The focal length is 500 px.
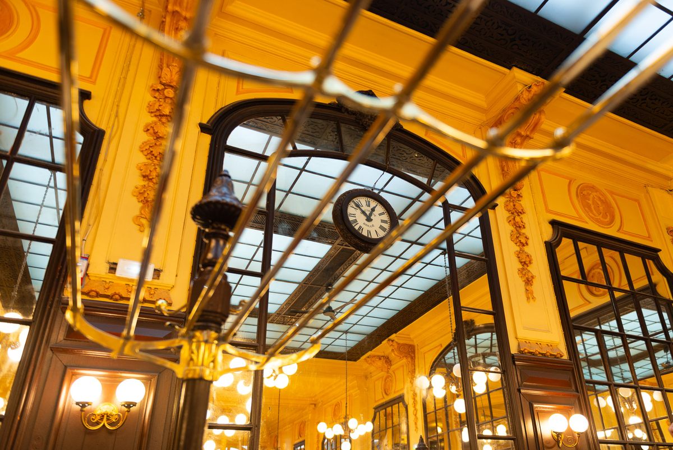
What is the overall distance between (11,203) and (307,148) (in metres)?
2.82

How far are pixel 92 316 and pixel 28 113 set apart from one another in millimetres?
1843

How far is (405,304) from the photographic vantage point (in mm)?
10109

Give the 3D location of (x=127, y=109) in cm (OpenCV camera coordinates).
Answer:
(-182, -101, 432)

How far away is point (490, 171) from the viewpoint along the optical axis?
6.08m

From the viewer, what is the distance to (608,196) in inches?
273

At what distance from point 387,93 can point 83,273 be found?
390cm

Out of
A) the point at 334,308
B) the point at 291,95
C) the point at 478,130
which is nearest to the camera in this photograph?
the point at 291,95

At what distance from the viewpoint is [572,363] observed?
202 inches

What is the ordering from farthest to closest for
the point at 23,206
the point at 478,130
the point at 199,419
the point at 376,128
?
the point at 478,130 > the point at 23,206 > the point at 199,419 > the point at 376,128

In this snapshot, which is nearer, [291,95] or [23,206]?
[23,206]

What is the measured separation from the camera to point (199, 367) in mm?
1068

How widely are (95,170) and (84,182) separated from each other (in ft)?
0.42

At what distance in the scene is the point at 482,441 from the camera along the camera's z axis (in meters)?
5.44

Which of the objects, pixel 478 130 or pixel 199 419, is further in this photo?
pixel 478 130

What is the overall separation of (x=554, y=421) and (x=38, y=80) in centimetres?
545

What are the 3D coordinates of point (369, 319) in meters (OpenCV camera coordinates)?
(0.71, 2.03, 10.64)

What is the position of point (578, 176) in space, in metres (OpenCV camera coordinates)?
(3.33, -0.67, 6.84)

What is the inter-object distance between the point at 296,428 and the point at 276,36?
11110 mm

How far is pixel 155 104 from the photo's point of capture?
442 centimetres

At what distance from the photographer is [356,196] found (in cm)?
518

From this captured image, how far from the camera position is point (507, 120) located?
596 cm

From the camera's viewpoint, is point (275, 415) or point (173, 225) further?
point (275, 415)
